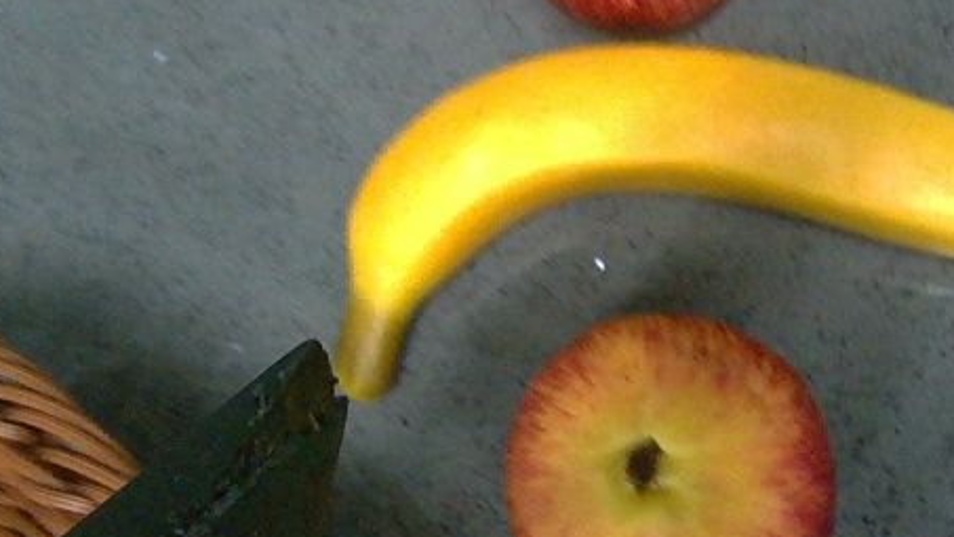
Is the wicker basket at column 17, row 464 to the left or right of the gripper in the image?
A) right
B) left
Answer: B) left
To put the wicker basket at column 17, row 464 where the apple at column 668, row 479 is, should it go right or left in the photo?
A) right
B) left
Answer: A) right
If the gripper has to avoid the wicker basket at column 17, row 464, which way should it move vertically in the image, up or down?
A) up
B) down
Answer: A) up
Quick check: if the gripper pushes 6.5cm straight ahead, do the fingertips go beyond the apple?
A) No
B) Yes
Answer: B) Yes
